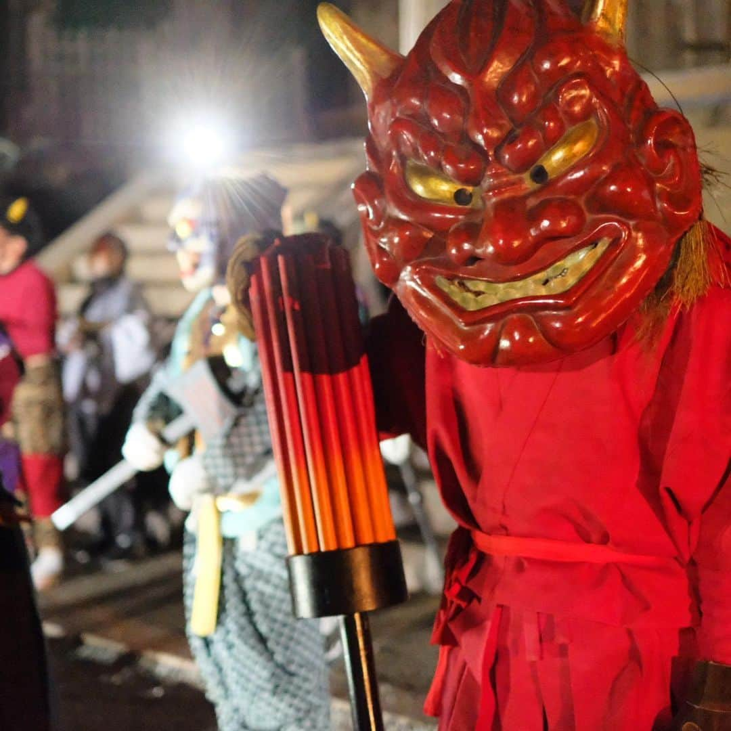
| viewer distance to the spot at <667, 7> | 4.22 m. |
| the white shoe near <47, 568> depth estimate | 3.96 m. |
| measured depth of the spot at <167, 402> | 2.49 m. |
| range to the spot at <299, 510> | 1.82 m. |
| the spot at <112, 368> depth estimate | 4.39 m. |
